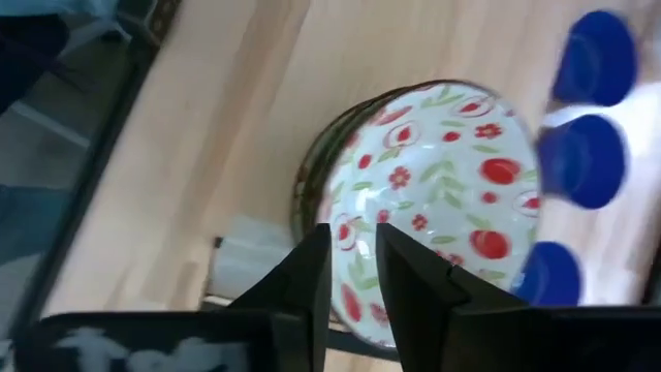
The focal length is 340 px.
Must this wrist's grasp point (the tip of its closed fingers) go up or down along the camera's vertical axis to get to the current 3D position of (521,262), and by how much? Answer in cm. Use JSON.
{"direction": "down", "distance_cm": 2.0}

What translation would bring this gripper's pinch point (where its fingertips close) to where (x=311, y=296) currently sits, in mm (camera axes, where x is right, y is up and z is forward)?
(-14, -2, -47)

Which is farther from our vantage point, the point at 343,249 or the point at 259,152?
the point at 259,152

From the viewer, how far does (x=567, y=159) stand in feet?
1.50

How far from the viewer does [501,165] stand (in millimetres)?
169

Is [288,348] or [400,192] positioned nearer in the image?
[288,348]

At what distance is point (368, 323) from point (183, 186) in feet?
0.82

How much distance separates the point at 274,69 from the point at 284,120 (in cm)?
16.5

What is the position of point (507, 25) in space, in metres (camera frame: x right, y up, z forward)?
(0.132, 0.119, 0.248)

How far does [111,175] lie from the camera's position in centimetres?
31.2

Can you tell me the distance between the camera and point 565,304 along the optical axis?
424mm

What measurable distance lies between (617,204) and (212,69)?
0.58m

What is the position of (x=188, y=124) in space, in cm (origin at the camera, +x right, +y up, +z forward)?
(-13.8, 6.0, 32.8)

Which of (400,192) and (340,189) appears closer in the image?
(340,189)

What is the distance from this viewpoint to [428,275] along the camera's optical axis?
0.232ft

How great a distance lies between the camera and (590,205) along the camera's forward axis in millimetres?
436

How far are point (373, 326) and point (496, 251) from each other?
3.08 inches

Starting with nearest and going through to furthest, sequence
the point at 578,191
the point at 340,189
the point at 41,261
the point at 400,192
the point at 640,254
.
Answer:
the point at 340,189 < the point at 400,192 < the point at 41,261 < the point at 578,191 < the point at 640,254

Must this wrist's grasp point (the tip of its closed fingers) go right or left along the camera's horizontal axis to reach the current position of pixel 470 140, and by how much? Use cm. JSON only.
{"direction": "right", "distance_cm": 6.1}

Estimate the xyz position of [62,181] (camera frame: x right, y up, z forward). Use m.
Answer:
(-0.249, 0.004, 0.310)

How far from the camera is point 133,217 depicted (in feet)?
1.04

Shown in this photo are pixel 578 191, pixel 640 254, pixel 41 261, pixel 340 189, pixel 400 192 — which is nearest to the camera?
pixel 340 189

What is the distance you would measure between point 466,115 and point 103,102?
0.32m

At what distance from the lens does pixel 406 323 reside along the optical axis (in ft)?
0.26

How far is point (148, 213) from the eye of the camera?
1.055 feet

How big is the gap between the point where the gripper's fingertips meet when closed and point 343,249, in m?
0.06

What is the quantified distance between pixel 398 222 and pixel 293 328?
0.502 feet
